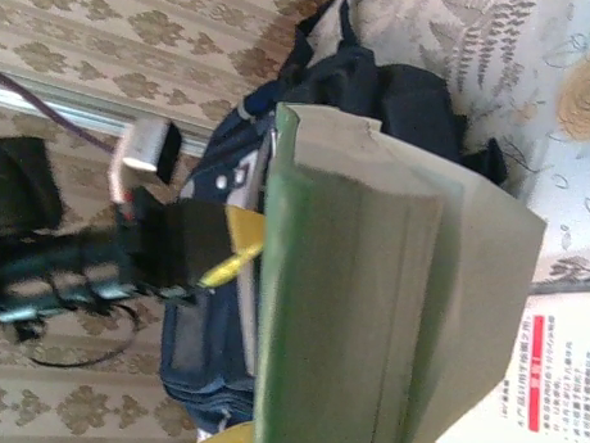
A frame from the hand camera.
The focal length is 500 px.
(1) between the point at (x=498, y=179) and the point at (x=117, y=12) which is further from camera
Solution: point at (x=117, y=12)
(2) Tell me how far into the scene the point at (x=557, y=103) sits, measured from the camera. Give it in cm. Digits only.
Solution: 26.6
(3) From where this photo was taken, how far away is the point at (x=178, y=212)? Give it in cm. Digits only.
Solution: 34.0
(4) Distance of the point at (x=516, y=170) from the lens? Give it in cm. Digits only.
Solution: 28.2
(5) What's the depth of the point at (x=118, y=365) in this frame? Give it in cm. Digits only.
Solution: 74.8
